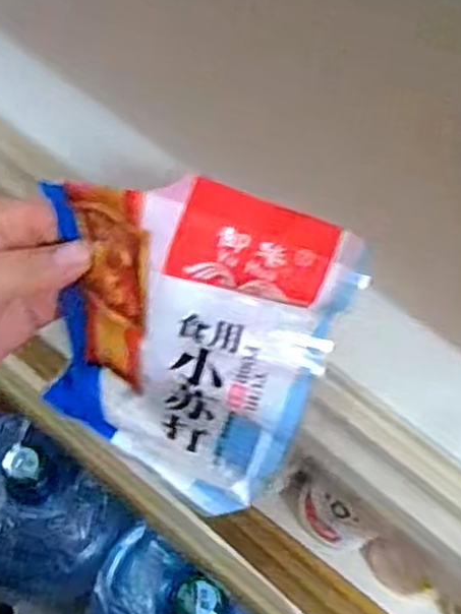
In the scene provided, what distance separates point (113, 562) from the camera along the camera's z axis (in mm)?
963

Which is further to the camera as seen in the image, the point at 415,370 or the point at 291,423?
the point at 415,370

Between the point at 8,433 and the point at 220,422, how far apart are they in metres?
0.703

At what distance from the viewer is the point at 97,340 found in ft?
1.104

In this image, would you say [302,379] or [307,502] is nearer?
[302,379]

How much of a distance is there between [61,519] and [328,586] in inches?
19.45

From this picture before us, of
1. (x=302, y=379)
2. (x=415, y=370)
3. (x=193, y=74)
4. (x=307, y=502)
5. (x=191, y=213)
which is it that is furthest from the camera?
(x=193, y=74)

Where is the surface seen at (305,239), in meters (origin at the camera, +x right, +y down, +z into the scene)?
(0.028, -0.026, 0.275)

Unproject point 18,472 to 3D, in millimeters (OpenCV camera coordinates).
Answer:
(-267, 209, 880)

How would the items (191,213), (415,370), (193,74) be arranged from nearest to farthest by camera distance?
1. (191,213)
2. (415,370)
3. (193,74)

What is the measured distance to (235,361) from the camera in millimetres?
299

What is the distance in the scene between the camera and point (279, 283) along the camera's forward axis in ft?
0.908

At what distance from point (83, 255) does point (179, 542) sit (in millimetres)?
625

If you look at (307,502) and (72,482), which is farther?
(72,482)

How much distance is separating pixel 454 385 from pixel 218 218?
152 mm

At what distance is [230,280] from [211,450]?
100 mm

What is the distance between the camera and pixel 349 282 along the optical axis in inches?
10.93

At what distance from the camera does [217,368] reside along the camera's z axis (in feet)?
0.992

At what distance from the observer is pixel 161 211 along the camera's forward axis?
0.900 ft

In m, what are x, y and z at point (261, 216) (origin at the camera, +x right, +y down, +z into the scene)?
(0.011, -0.035, 0.273)

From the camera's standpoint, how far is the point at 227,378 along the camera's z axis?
0.998ft

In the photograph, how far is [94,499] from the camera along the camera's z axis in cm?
96.3

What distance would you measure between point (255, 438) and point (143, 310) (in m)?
0.080
